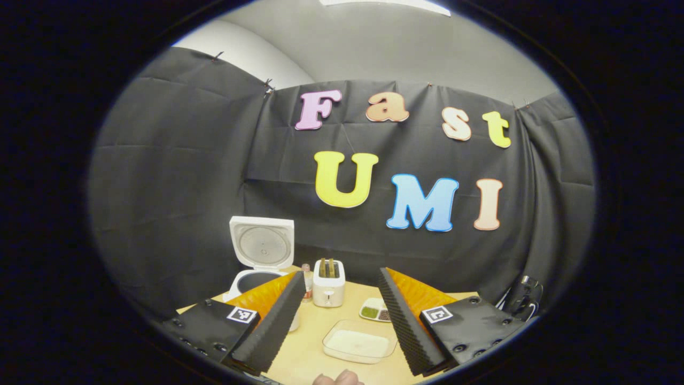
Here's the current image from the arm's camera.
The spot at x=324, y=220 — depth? Approx. 38.2 inches.
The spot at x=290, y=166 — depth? Approx. 40.1 inches.
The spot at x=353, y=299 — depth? Approx. 26.9 inches.
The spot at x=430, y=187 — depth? Approx. 31.6 inches.
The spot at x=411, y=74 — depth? Approx. 80.2 inches.
